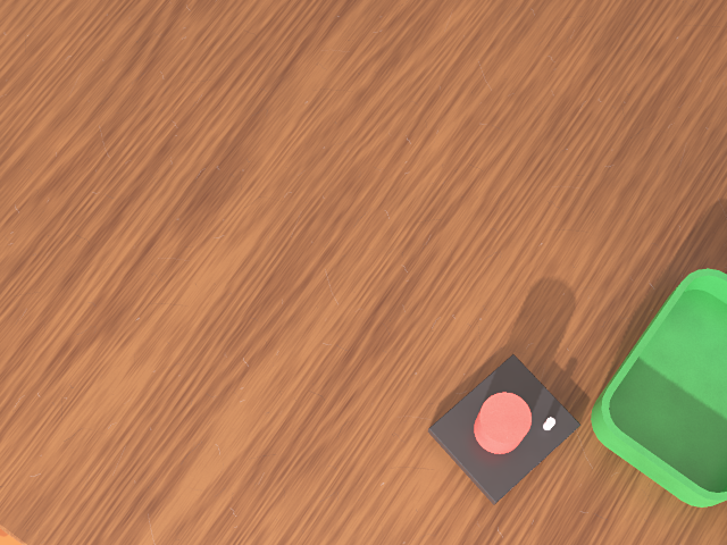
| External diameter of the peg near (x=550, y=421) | 0.005 m |
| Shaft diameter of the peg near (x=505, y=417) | 0.028 m |
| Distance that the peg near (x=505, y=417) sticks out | 0.033 m |
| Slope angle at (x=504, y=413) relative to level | 0 degrees |
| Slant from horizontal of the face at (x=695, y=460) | 0 degrees |
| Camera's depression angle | 70 degrees |
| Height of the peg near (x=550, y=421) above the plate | 0.012 m |
